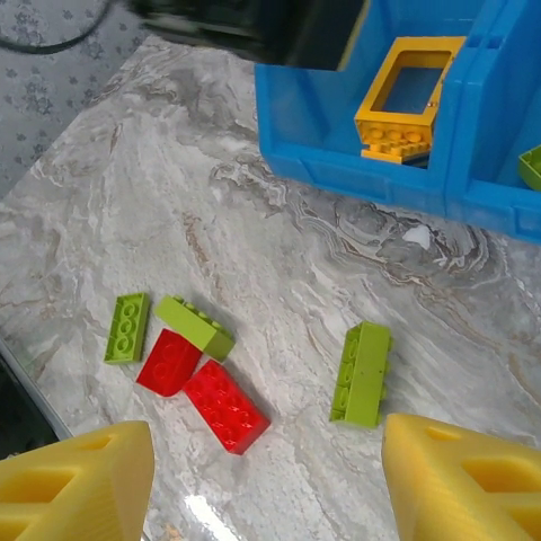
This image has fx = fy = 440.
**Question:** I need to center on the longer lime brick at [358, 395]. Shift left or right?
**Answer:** Right.

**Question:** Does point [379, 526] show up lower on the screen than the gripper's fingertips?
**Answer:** Yes.

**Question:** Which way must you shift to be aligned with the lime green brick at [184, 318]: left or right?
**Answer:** Left.

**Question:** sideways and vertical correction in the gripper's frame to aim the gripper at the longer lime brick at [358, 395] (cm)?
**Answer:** Right 6 cm, down 11 cm.

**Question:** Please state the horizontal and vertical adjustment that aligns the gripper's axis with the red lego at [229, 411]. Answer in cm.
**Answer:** Left 2 cm, down 15 cm.

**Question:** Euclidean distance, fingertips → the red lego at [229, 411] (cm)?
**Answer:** 22 cm.

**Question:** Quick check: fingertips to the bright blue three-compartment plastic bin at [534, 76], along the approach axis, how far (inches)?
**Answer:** 11 in.

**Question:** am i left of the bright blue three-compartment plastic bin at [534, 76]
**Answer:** Yes.

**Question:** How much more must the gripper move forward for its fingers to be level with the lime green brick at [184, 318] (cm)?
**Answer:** 23 cm.

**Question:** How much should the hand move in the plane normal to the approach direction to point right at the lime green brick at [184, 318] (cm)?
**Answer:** Left 6 cm, down 11 cm.

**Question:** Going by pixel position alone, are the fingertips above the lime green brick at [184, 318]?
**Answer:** No.

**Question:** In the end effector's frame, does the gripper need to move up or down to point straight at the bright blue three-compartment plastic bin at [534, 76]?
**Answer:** Up.

